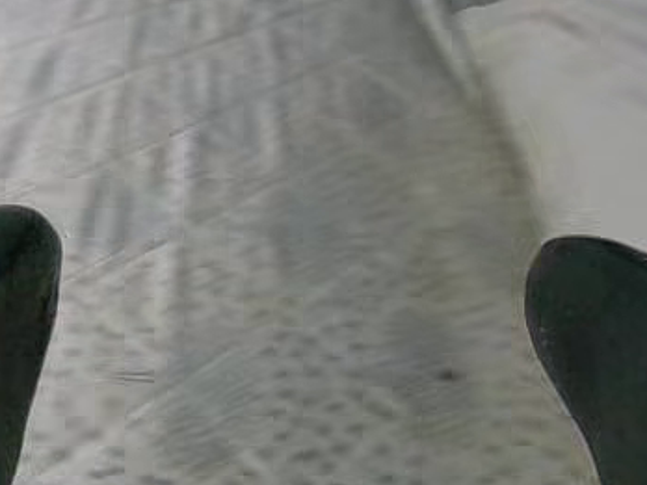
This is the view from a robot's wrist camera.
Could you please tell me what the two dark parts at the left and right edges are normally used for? They are normally used for grasping and holding objects.
Which one's nearer, point (21, 43) or point (625, 311)? point (625, 311)
Please report the distance between the lens and point (380, 327). [centimetres] Digits only. 51.0
In this picture, how far from the camera is point (493, 445)? [centimetres] Digits only. 46.2
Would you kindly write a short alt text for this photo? A blurry close view of a pale grey, mottled surface with faint diagonal lines, seen between two dark gripper fingers.
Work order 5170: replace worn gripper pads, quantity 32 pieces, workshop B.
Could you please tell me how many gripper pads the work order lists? 32 pieces
Estimate the distance between the camera and the point at pixel (209, 190). [centimetres] Digits only. 57.5
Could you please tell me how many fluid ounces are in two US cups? 16 US fluid ounces
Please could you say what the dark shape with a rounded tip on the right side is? It appears to be one of the fingers of the gripper.
